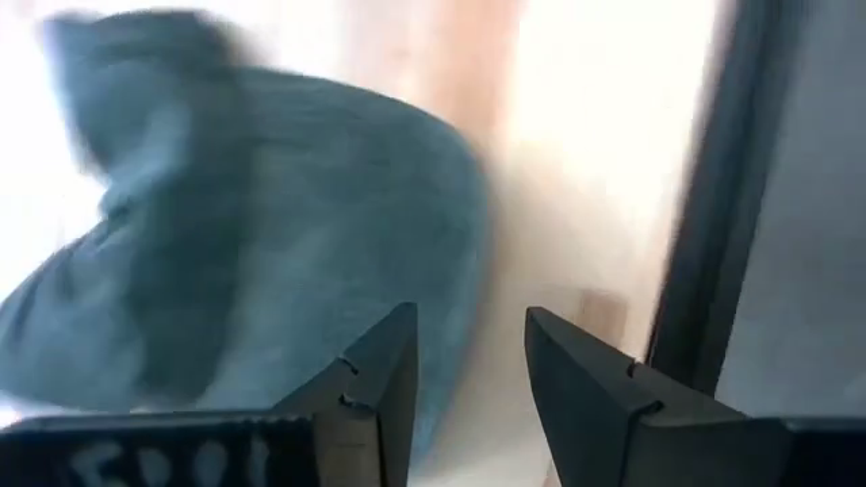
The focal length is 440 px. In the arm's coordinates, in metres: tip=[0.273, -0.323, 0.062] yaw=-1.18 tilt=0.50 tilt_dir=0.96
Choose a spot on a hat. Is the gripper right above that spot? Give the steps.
Hat: pixel (257, 257)
Spot straight below the gripper: (507, 307)
Gap right in the picture ~ -0.085 m
Gap up in the picture ~ 0.019 m
Picture right, in the arm's axes = (cos(yaw), sin(yaw)) = (cos(-1.18), sin(-1.18)) = (0.381, -0.925)
Picture up, in the arm's axes = (-sin(yaw), cos(yaw)) = (0.925, 0.381)
Move = gap right * picture right + gap up * picture up = -0.085 * (0.381, -0.925) + 0.019 * (0.925, 0.381) = (-0.015, 0.086) m
New position = tip + move = (0.273, -0.323) + (-0.015, 0.086) = (0.258, -0.237) m
Distance to move = sqrt((-0.015)**2 + 0.086**2) = 0.087 m
Lined up (within 0.02 m)? 0.087 >= 0.02, so no
